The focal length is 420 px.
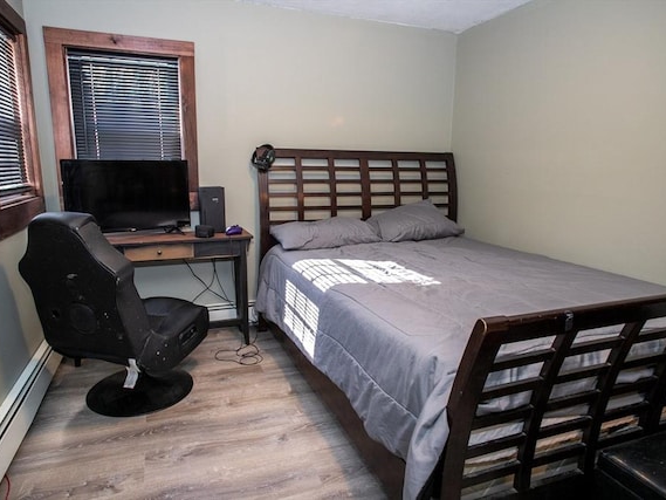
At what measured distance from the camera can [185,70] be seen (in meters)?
2.94

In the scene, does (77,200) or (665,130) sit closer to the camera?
(665,130)

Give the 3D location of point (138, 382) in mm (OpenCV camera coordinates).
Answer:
(-1140, 776, 2417)

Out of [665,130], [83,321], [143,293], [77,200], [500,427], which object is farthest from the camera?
[143,293]

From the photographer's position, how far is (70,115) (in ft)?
9.04

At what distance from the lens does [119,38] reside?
9.01 feet

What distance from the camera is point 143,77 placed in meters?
2.92

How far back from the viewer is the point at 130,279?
1857mm

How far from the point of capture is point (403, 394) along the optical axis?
1.42 meters

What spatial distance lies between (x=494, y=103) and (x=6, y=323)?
139 inches

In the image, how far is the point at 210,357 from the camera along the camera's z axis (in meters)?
2.84

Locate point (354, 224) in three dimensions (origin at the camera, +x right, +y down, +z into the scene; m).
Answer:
(0.16, -0.20, 3.20)

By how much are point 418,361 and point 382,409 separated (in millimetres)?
268

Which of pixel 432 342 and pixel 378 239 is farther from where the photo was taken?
pixel 378 239

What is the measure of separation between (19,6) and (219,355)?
8.23 feet

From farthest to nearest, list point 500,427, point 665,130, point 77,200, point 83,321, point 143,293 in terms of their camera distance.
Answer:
point 143,293 → point 77,200 → point 665,130 → point 83,321 → point 500,427

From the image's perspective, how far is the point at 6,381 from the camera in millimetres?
1924

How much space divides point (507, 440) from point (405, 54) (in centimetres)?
322

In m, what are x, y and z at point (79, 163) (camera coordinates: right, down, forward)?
(-1.63, -0.55, 2.63)

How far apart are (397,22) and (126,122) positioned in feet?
7.47

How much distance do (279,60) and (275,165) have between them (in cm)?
80

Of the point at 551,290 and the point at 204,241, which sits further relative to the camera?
the point at 204,241

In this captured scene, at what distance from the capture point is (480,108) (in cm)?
351
